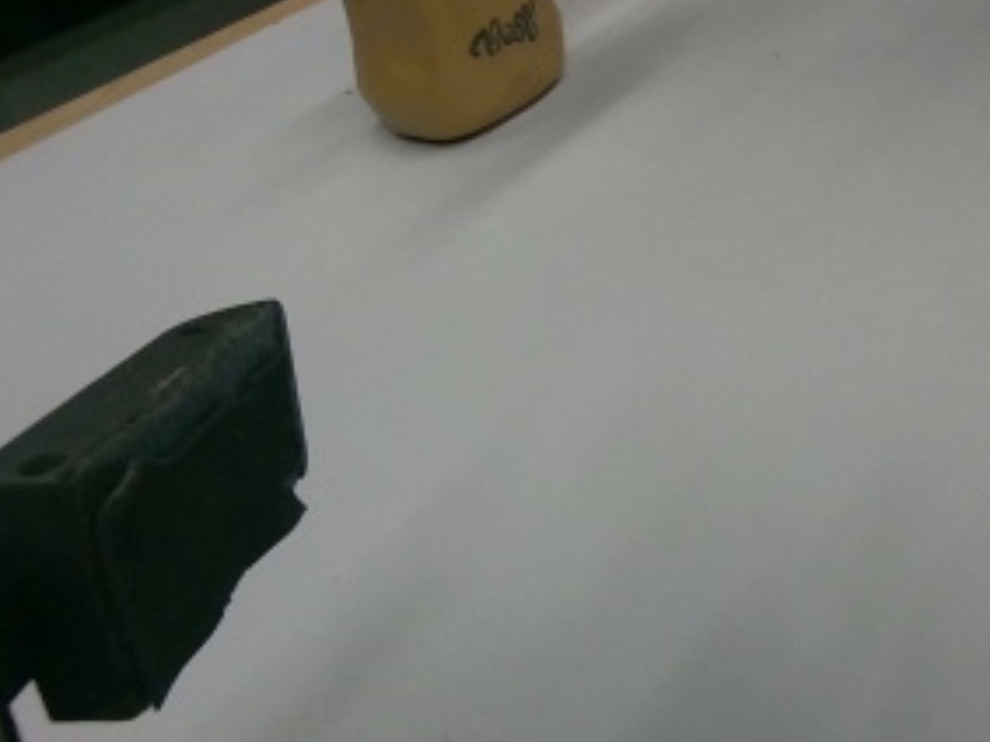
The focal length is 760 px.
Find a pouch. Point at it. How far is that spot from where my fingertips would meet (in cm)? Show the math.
Where the fingertips would meet: pixel (667, 410), depth ≈ 11.2 cm
Pouch: pixel (453, 36), depth ≈ 26.5 cm
Ahead = object depth - fingertip depth = 26.5 - 11.2 = 15.3 cm
Right of the fingertips ≈ -6.0 cm
Down from the fingertips ≈ -12.2 cm
Straight-line distance = √(ahead² + right² + down²) = √(15.3² + (-6.0)² + (-12.2)²) = 20.5 cm
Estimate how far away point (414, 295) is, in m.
0.231
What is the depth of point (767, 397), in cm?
18.1
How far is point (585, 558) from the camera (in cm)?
15.7
